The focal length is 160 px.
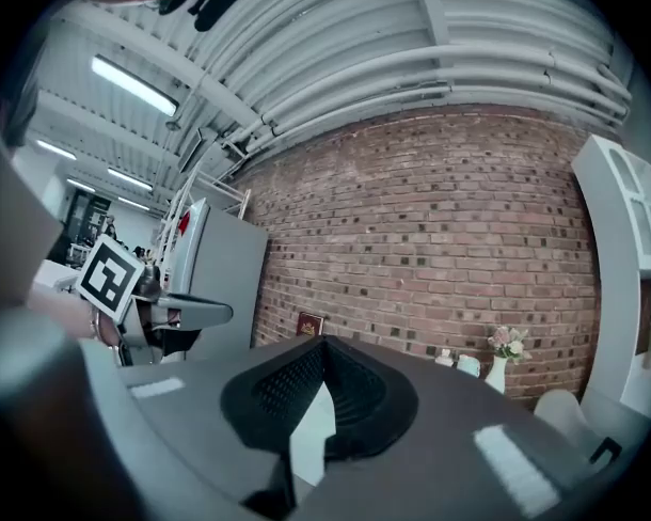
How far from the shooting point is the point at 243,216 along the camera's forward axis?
167.4 cm

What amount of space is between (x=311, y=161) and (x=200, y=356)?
1688mm

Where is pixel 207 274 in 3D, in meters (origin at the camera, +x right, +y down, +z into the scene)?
(-0.701, 0.089, 0.833)

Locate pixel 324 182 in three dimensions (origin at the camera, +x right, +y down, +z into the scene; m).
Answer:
(-0.004, -0.587, 1.130)

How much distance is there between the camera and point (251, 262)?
1104mm

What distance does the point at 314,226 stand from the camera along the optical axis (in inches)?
42.98

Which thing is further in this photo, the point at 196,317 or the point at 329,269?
the point at 329,269

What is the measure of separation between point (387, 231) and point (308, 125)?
118.3cm

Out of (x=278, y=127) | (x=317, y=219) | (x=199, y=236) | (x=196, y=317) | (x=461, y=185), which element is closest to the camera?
(x=196, y=317)

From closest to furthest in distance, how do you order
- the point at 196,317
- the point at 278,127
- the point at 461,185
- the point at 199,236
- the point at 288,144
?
the point at 196,317, the point at 461,185, the point at 199,236, the point at 278,127, the point at 288,144

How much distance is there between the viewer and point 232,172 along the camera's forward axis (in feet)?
6.573

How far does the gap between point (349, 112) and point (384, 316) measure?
1.492 metres

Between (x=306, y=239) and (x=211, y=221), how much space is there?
0.619 m

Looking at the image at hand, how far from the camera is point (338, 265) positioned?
93.5 centimetres

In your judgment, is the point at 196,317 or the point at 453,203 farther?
the point at 453,203

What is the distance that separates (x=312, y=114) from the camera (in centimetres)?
106.1

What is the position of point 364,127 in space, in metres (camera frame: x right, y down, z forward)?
(0.313, -1.068, 1.051)

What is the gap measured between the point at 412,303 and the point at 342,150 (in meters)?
1.190

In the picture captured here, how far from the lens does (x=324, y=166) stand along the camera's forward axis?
117.1 cm

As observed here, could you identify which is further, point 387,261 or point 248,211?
point 248,211

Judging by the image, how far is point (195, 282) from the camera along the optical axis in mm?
773

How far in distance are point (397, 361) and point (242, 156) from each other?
7.764 feet

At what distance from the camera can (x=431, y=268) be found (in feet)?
2.205
